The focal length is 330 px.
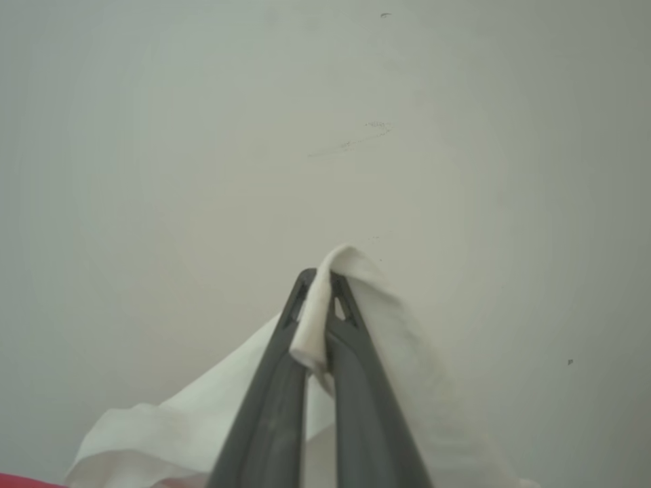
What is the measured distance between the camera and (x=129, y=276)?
0.441m

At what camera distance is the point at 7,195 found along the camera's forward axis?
1.468ft

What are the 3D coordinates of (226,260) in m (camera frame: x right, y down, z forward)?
(-0.122, 0.021, 0.415)

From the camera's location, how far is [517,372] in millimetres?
353

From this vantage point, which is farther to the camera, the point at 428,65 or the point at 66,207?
the point at 66,207

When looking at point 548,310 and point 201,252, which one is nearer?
point 548,310

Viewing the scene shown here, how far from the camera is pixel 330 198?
0.389 meters

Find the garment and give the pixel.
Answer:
(171, 428)

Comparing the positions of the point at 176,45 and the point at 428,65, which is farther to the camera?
the point at 176,45

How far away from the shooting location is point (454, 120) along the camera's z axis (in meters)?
0.364

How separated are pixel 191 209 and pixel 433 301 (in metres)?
0.309

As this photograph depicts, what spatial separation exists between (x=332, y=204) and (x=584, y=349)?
12.61 inches

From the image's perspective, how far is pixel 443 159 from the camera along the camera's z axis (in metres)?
0.368

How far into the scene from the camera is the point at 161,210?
0.422m

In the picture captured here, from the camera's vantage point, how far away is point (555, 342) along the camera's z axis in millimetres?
346

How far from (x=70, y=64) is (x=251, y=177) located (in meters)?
0.266

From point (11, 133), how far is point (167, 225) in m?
0.243

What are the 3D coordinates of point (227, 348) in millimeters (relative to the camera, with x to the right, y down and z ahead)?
(-128, 137, 427)
